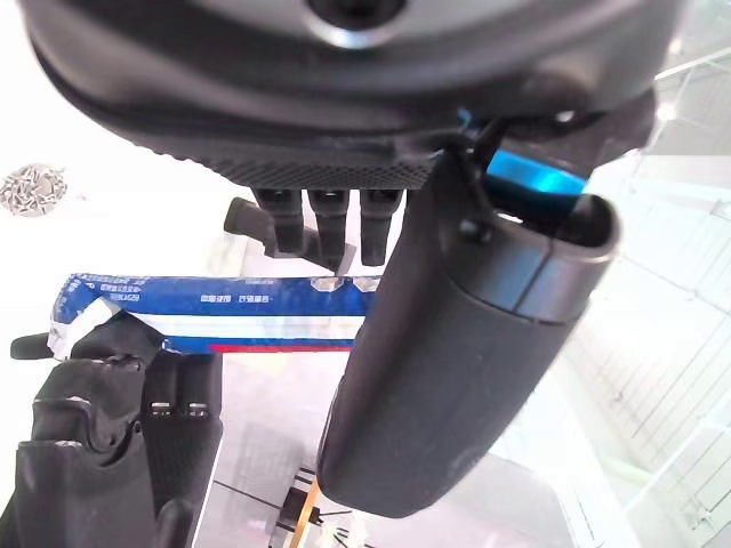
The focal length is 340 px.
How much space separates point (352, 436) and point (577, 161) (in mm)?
71

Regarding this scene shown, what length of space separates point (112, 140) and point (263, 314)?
15.42 inches

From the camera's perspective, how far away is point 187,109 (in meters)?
0.050

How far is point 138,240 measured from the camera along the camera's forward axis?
1.450ft

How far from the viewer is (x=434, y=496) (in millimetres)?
88

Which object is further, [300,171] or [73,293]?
[73,293]

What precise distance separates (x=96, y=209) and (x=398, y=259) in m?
0.494

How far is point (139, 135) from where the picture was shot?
60 mm

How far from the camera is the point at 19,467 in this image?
0.353ft

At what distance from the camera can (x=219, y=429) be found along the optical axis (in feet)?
0.589

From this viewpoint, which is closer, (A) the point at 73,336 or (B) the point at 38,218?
(A) the point at 73,336

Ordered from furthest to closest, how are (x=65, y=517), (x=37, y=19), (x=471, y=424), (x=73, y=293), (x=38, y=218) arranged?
(x=38, y=218) → (x=73, y=293) → (x=65, y=517) → (x=471, y=424) → (x=37, y=19)

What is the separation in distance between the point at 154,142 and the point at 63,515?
127 millimetres

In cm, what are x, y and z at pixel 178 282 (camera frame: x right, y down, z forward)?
(-7.8, -0.1, 14.4)

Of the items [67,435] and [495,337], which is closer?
[495,337]

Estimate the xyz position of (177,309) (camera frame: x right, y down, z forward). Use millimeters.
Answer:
(-77, 10, 141)

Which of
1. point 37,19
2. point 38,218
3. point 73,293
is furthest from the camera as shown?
point 38,218

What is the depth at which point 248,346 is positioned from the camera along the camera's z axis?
0.478 ft

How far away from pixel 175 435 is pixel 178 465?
1.4 centimetres

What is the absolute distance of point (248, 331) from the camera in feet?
0.466

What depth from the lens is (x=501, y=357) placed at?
60mm

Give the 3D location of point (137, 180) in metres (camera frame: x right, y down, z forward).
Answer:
(-0.274, -0.126, 0.413)

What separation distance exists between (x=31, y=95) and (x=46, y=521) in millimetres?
405
